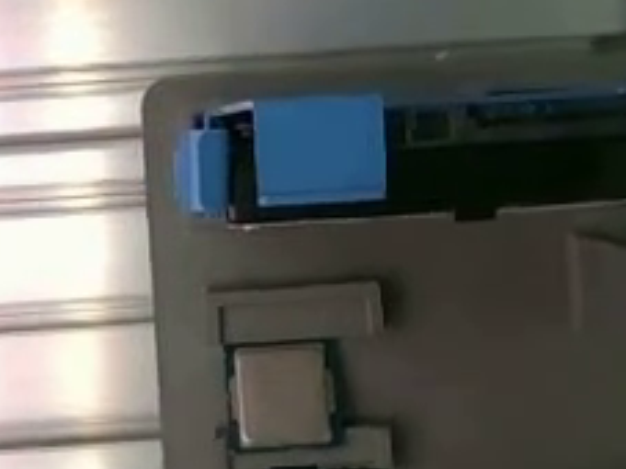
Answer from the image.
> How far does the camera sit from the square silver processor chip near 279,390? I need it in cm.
35.8
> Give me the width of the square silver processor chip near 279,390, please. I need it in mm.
32
